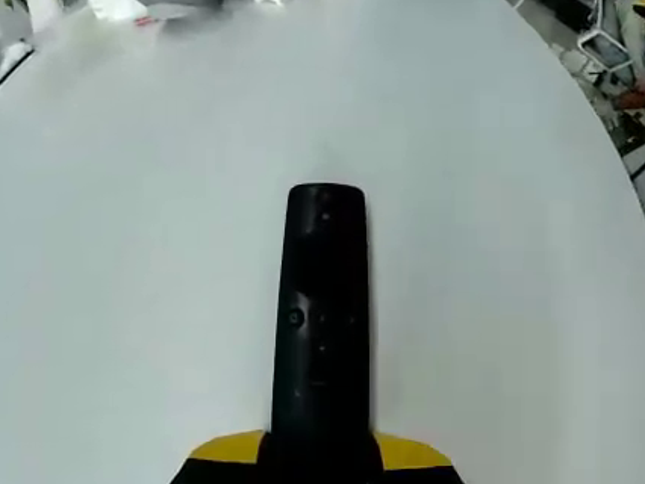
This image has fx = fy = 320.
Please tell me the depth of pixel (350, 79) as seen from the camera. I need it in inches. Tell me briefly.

The camera is 8.5 inches from pixel (350, 79).

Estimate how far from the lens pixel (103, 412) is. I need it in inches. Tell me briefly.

I'd estimate 4.5 inches.

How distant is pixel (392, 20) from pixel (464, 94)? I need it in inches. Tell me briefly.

About 5.4 inches, straight-line.

